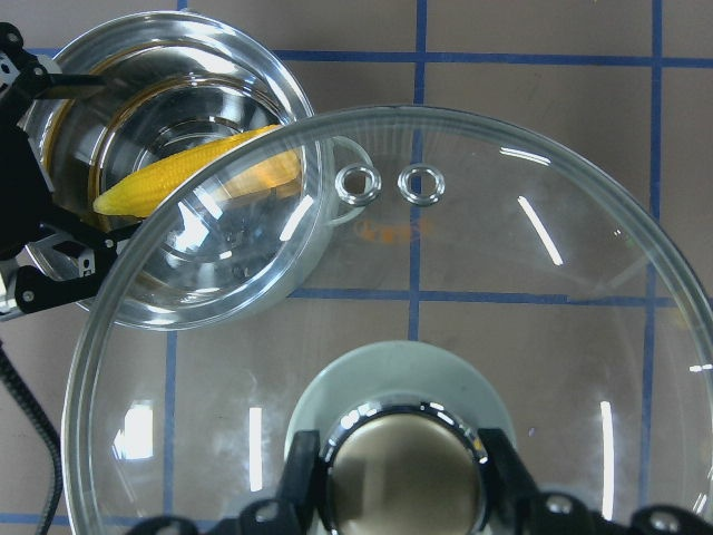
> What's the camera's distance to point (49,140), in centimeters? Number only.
40.4
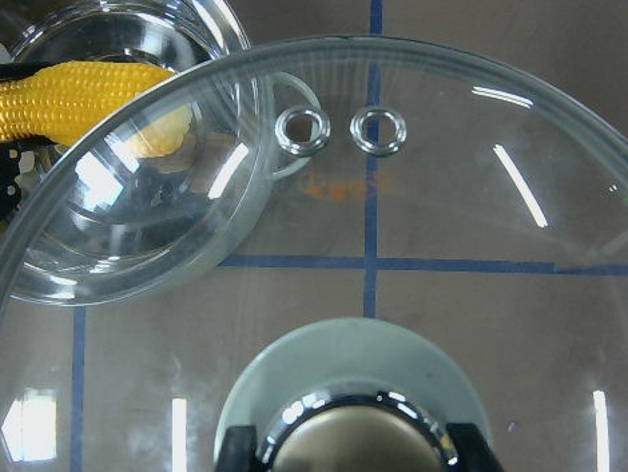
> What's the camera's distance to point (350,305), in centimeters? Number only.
49.7
